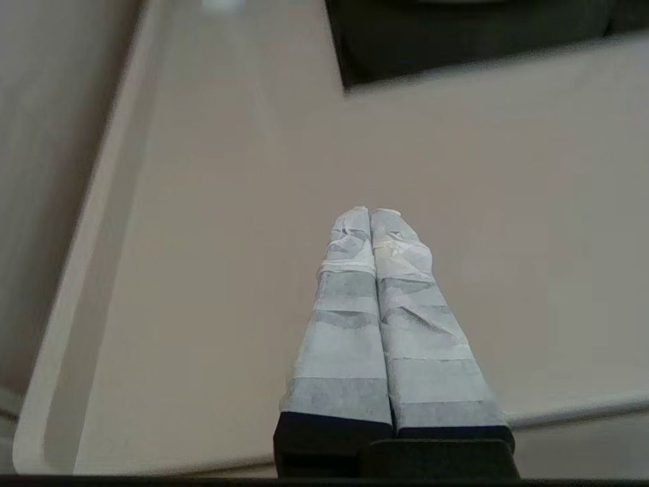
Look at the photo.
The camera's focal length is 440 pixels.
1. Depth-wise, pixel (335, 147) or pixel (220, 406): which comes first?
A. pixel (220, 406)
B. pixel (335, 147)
A
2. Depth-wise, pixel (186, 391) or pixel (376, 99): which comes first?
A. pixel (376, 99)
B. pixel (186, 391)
B
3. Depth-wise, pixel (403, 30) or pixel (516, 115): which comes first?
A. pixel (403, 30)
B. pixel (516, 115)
B
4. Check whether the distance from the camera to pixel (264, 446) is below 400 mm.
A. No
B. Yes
B
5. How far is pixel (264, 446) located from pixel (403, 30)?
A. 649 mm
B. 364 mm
B
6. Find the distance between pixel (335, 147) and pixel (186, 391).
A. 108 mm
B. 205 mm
B
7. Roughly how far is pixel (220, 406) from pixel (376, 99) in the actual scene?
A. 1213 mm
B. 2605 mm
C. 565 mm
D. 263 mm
D
